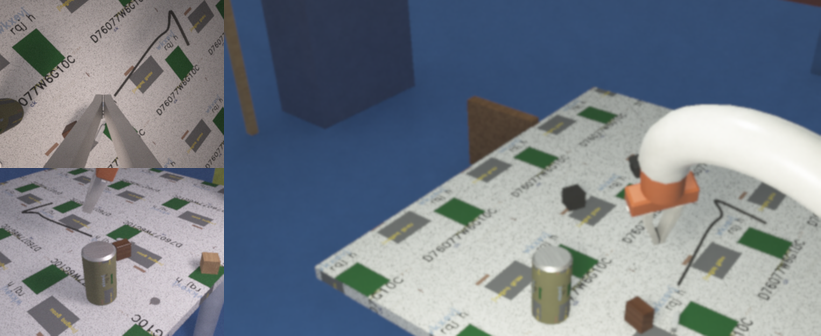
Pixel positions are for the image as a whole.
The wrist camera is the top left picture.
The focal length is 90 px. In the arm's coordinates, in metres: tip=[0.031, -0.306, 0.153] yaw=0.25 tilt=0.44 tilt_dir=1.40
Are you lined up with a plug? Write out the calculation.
Plug: at (99, 134)
Going straight down, the gripper lands at: (95, 95)
Gap right in the image: about 0.009 m
Gap up in the image: about -0.095 m
Image right, in the arm's axes = (cos(yaw), sin(yaw)) = (cos(0.25), sin(0.25)) = (0.969, 0.247)
Image up, in the arm's axes = (-sin(yaw), cos(yaw)) = (-0.247, 0.969)
Move = gap right * image right + gap up * image up = 0.009 * (0.969, 0.247) + (-0.095) * (-0.247, 0.969) = (0.032, -0.090) m
New position = tip + move = (0.031, -0.306) + (0.032, -0.090) = (0.063, -0.396) m
Length of the move = sqrt(0.032^2 + (-0.090)^2) = 0.096 m
Lined up (within 0.02 m)? 0.096 >= 0.02, so no
